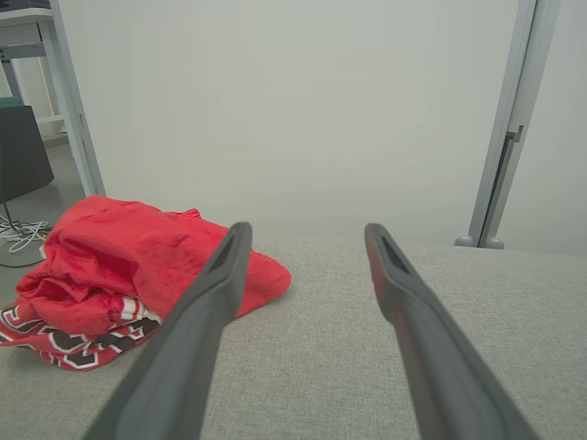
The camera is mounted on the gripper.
(1) Please report the distance between the lens and the spot at pixel (x=243, y=387).
[A] 46.6 cm
[B] 24.0 cm
[C] 6.4 cm
[D] 12.4 cm
Solution: [B] 24.0 cm
(2) Please report the distance between the lens and the spot at pixel (x=499, y=176).
[A] 9.7 cm
[B] 18.1 cm
[C] 62.6 cm
[D] 33.7 cm
Solution: [C] 62.6 cm
(3) Please report the distance between the lens and the spot at pixel (x=302, y=316).
[A] 30.4 cm
[B] 14.2 cm
Solution: [A] 30.4 cm
(4) Please report the distance between the lens and the spot at pixel (x=291, y=415).
[A] 42.2 cm
[B] 21.8 cm
Solution: [B] 21.8 cm
(5) Please report the distance between the lens and the spot at pixel (x=458, y=19).
[A] 51.7 cm
[B] 25.3 cm
Solution: [A] 51.7 cm
(6) Please report the distance between the lens and the spot at pixel (x=445, y=28).
[A] 20.7 cm
[B] 84.3 cm
[C] 52.8 cm
[D] 33.1 cm
Solution: [C] 52.8 cm
